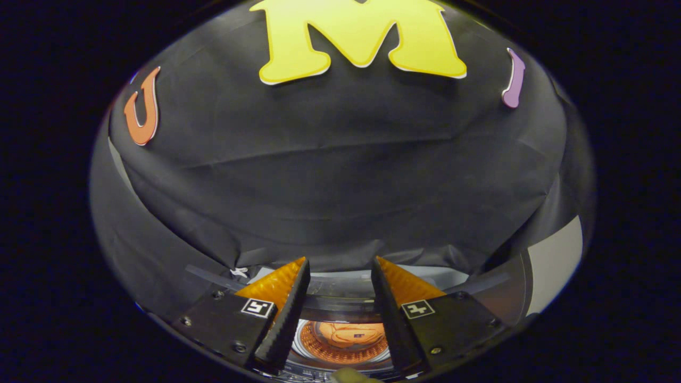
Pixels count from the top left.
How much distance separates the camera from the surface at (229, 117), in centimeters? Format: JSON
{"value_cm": 25.4}

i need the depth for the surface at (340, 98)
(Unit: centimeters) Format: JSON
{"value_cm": 25.7}

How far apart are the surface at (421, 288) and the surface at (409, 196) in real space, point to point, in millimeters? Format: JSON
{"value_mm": 441}

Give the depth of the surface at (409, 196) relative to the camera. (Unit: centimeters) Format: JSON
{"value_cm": 50.1}

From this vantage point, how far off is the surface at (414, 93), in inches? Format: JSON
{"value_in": 9.7}

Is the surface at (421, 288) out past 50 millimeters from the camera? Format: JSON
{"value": true}

